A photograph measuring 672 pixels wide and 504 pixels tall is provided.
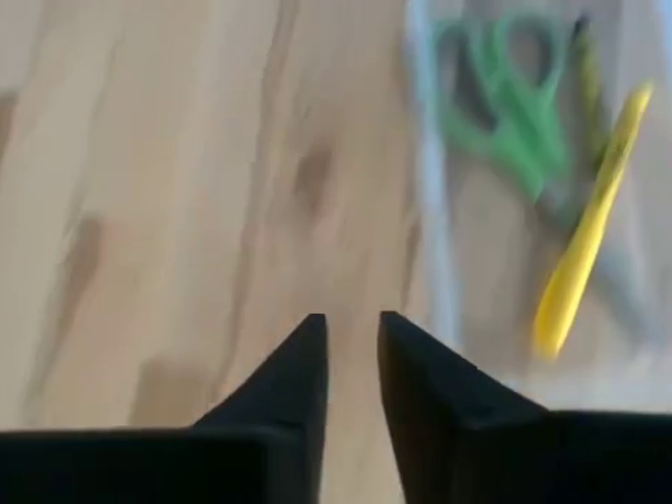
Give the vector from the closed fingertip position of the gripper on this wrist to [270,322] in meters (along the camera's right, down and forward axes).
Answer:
(-0.034, 0.014, 0.103)

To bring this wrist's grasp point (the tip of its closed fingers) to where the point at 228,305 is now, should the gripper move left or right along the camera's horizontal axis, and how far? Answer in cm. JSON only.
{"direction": "left", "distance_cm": 5.4}

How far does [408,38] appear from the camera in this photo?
23.8 centimetres

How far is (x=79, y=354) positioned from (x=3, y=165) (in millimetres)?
99

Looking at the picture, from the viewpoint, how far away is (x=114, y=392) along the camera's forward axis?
0.662ft

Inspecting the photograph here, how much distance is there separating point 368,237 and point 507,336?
82 mm

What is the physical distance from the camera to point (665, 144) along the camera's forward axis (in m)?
0.243

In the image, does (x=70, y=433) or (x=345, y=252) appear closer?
(x=70, y=433)

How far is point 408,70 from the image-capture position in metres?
0.236

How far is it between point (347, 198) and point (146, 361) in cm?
12.3

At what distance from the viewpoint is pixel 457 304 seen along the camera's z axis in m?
0.222

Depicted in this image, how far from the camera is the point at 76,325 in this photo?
20.4 cm

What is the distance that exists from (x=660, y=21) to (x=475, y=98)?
0.114 metres

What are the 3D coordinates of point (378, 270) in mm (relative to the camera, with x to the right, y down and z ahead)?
(20, 9, 221)

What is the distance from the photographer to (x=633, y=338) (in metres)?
0.229

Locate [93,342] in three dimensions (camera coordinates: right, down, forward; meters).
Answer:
(-0.113, 0.042, 0.203)

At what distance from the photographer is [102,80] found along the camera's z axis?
21.9 cm

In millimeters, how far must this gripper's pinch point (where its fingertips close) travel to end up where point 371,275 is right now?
112

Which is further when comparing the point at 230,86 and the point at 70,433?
the point at 230,86

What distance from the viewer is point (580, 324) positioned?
0.744 ft

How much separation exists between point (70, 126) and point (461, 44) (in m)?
0.202

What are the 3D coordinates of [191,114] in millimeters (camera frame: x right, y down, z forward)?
(-72, -69, 222)

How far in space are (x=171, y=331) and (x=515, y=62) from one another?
218mm

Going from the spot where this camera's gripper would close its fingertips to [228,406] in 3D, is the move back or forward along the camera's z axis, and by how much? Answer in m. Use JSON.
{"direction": "back", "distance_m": 0.047}

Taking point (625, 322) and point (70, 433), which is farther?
point (625, 322)
